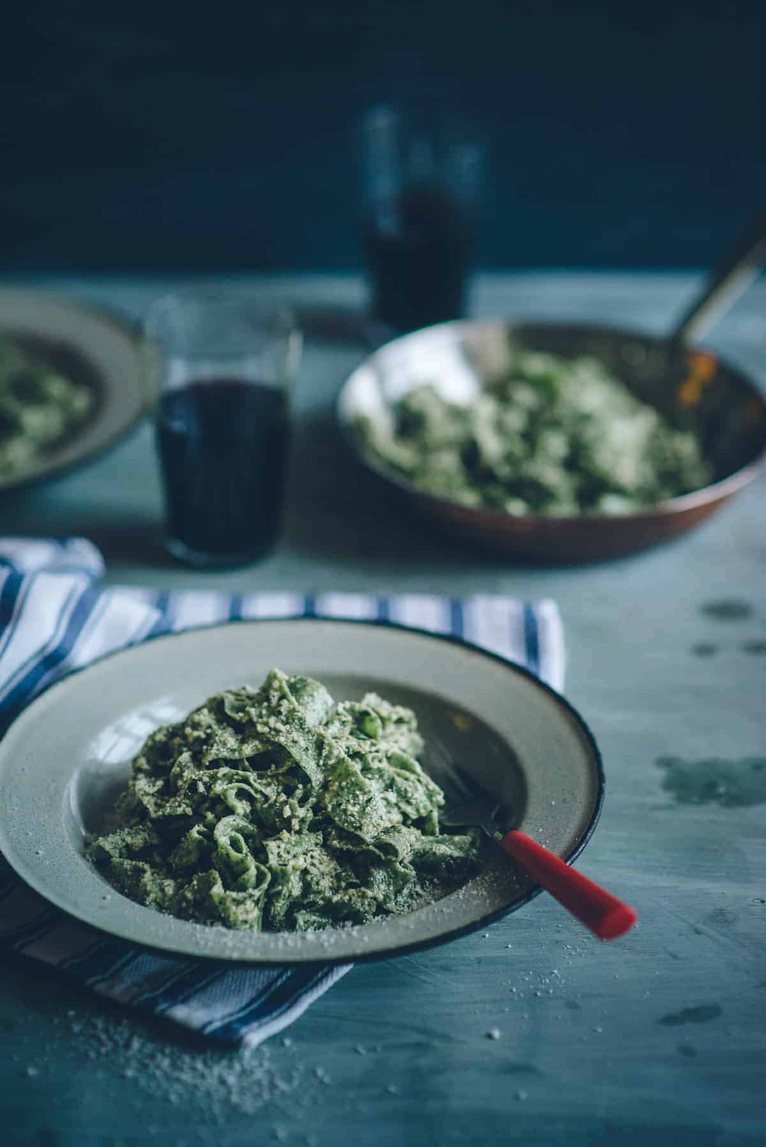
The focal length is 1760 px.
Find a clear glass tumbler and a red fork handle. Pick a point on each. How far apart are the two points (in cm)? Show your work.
Clear glass tumbler: pixel (221, 422), depth ≈ 91.5 cm
Red fork handle: pixel (571, 888), depth ≈ 64.0 cm
Offset across the image ≈ 24.6 cm
Depth offset = 91.5 − 64.0 = 27.5 cm
Distance = √(offset across the image² + depth offset²) = √(24.6² + 27.5²) = 36.9 cm
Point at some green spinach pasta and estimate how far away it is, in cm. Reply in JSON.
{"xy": [281, 813], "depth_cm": 67.6}
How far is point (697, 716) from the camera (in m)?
0.838
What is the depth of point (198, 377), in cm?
90.9
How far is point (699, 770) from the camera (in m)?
0.798
